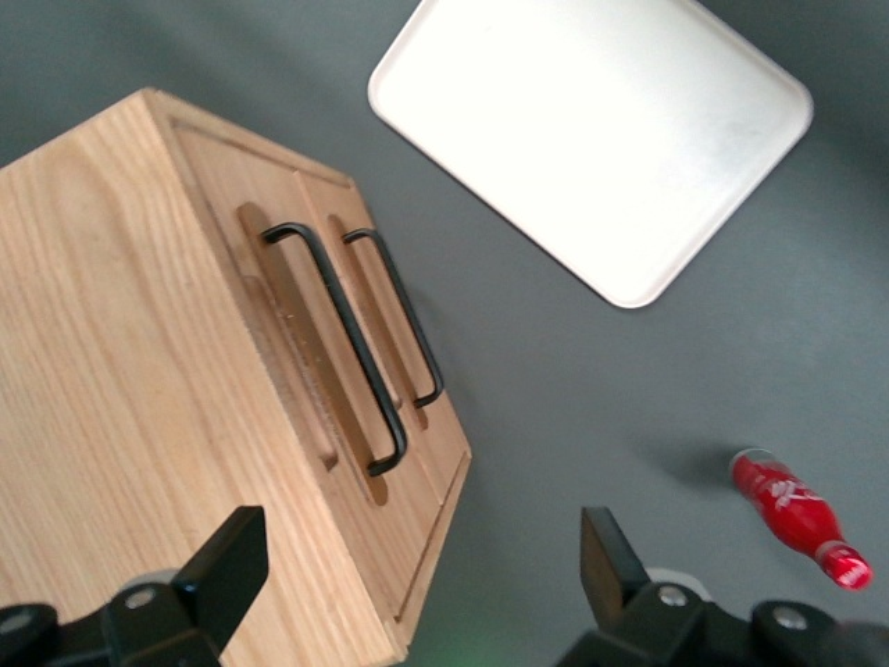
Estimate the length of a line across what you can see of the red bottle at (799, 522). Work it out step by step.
Real size ≈ 5.1 cm
Endpoints: (782, 541), (820, 499)
Size in pixels = √((820 - 782)² + (541 - 499)²) = 57 px
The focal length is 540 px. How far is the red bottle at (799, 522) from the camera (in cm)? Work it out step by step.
Depth = focal length · real size / size in pixels = 540 · 5.1 / 57 = 48.3 cm
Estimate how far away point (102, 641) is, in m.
0.09
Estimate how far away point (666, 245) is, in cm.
55.5
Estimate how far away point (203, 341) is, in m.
0.28
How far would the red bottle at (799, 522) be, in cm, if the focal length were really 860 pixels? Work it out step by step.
Depth = focal length · real size / size in pixels = 860 · 5.1 / 57 = 76.9 cm
